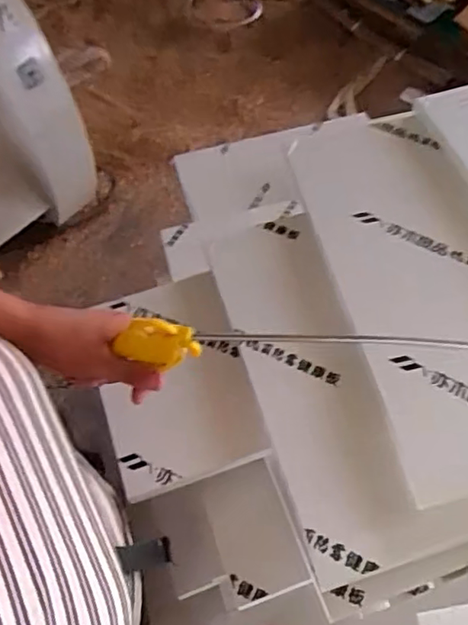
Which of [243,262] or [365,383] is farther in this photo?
[243,262]

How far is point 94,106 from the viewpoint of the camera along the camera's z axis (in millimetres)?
2312

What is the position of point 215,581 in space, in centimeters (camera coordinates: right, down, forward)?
(-2.4, 34.4, 73.0)

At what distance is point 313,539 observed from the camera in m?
0.53

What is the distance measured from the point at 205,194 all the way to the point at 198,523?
865mm

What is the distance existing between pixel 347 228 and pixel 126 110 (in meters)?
1.77

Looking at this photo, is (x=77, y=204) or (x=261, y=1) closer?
(x=77, y=204)

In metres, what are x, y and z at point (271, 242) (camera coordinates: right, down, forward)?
(0.048, -0.088, 0.742)

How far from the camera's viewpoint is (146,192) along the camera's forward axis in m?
2.06

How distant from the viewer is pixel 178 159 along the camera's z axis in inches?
56.76

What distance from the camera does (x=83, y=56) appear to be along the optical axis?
8.410 ft

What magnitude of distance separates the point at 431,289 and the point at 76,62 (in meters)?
2.35

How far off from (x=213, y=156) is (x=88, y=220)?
686mm

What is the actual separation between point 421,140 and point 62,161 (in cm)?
124.4

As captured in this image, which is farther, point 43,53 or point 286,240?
point 43,53

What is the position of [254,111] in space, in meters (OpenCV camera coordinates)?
(0.076, -0.737, 2.179)

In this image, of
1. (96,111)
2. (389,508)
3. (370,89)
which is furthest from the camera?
(96,111)

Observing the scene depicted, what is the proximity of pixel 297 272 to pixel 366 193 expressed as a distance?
0.15 meters

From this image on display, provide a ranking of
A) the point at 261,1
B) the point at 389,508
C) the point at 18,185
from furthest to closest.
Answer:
the point at 261,1, the point at 18,185, the point at 389,508

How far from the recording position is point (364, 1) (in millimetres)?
2197

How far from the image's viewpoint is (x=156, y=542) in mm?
539

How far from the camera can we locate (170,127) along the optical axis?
2132 mm

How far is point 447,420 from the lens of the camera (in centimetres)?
59.1
